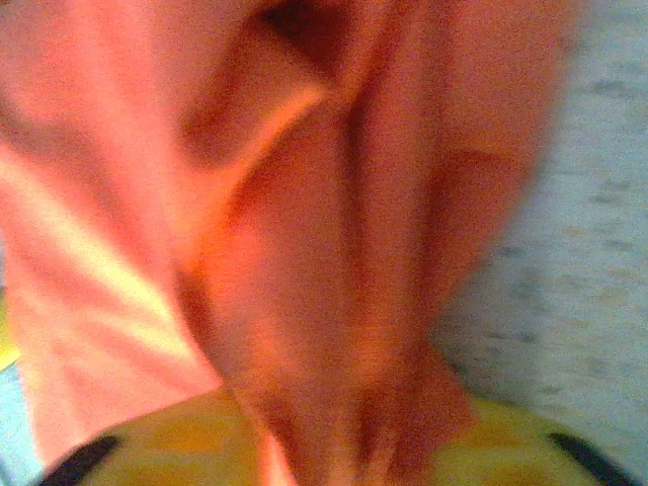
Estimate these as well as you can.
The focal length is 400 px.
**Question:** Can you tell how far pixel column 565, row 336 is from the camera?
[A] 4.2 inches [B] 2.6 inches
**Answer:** B

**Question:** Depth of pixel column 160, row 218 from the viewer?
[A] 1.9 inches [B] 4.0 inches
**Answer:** B

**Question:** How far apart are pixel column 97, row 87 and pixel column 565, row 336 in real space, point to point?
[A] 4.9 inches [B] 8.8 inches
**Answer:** A

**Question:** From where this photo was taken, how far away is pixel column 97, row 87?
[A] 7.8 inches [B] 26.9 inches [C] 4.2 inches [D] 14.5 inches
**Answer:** C

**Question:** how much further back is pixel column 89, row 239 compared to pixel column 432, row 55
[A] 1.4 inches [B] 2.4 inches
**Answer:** B

